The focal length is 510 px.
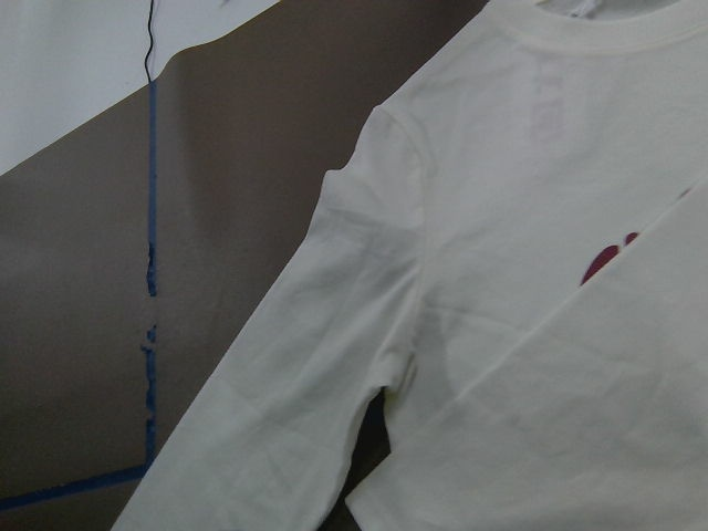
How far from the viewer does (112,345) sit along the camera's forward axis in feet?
1.493

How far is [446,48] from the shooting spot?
0.385 meters

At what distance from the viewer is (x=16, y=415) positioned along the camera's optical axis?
0.488 m

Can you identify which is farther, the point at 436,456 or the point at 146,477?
the point at 146,477

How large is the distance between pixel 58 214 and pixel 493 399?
505 mm

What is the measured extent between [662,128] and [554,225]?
0.265 ft

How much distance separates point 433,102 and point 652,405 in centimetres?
24.2

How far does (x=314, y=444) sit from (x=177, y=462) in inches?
4.72

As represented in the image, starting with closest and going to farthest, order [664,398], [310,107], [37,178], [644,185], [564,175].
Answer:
[664,398], [644,185], [564,175], [310,107], [37,178]

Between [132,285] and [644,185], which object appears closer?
[644,185]

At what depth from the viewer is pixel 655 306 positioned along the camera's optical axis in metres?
0.268

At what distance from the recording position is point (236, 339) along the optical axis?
39.3cm

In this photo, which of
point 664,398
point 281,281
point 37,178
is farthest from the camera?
point 37,178

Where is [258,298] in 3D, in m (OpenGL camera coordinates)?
(-0.075, -0.027, -0.395)

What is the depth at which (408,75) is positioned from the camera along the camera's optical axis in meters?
0.394

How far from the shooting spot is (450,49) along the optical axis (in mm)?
383

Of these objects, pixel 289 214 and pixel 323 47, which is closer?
pixel 289 214

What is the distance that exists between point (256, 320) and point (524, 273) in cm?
19.9

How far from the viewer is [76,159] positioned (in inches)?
22.74

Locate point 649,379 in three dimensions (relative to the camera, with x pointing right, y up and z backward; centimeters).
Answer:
(14.9, -5.9, -25.9)

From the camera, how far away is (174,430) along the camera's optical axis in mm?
393

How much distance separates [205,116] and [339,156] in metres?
0.172

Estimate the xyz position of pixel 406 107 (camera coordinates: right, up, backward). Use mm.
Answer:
(38, 117, -384)
